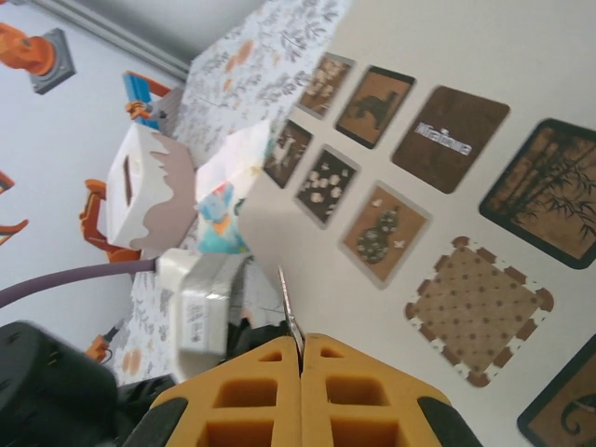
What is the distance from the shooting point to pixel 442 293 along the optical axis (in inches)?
5.38

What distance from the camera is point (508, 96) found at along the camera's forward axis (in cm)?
13.6

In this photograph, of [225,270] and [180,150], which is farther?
[180,150]

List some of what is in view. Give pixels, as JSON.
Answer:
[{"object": "key", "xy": [288, 311]}]

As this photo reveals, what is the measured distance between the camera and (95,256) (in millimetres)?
689

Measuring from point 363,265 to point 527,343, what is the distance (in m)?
0.072

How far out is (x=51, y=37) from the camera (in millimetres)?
645

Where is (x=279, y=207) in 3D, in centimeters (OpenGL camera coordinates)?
(-1.2, 1.0, -22.9)

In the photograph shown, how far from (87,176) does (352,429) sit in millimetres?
751

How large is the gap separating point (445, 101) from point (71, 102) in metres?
0.718

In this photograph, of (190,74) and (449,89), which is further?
(190,74)

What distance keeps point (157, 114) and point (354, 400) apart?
802 mm

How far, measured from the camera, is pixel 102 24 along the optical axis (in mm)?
679

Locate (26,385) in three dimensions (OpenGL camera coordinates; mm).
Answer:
(-120, -72, -161)

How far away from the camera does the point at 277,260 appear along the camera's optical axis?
21.9cm

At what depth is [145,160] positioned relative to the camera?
0.490 metres

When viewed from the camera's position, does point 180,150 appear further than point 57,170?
No

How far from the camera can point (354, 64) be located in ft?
0.691
